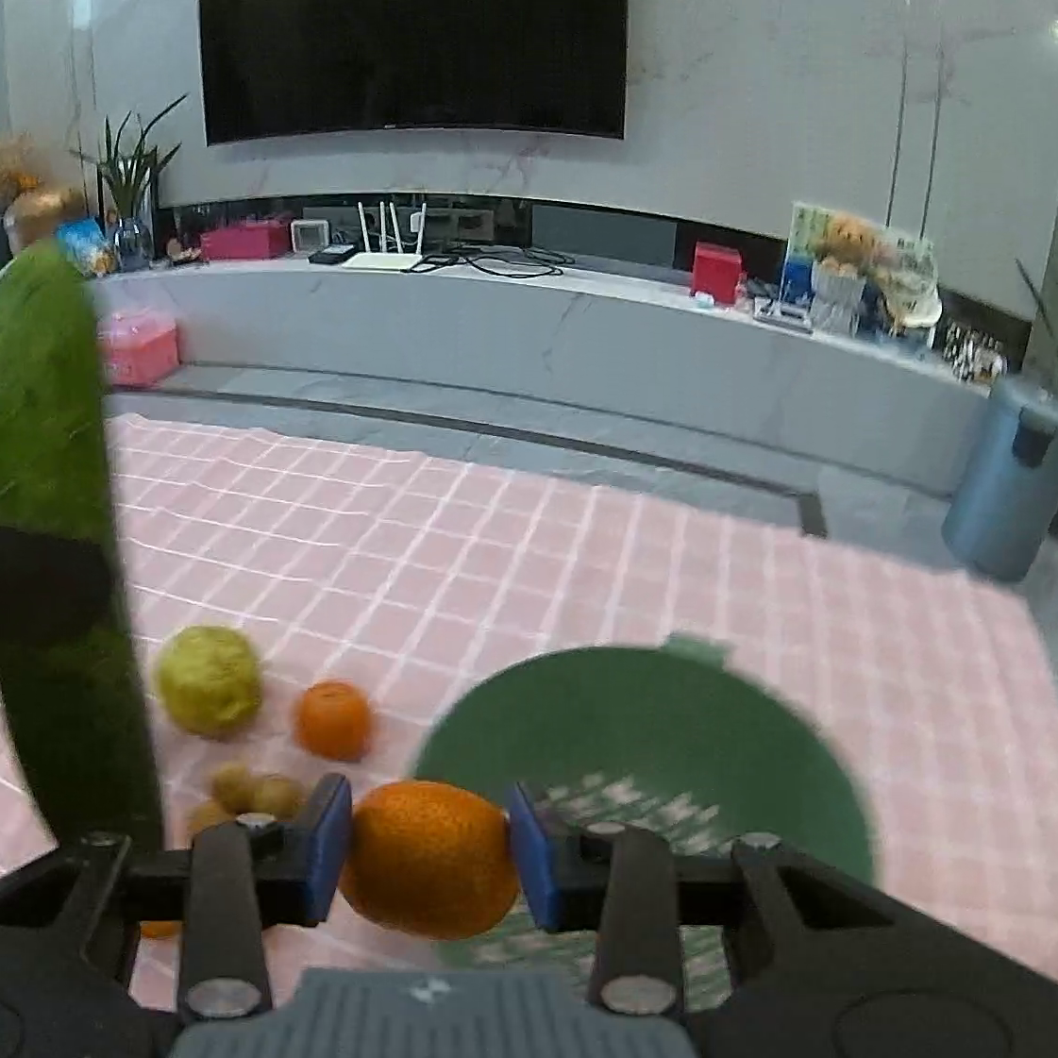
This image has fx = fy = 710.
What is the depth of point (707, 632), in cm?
45.1
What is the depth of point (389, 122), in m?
1.509
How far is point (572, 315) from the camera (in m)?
1.557
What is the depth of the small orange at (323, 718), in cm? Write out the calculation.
True span ~ 4.5 cm
Edges: (293, 715), (376, 724)
Span in the image = sqrt((376 - 293)**2 + (724 - 715)**2) = 83 px
Depth = focal length * true span / span in the image = 710 * 4.5 / 83 = 38.5 cm
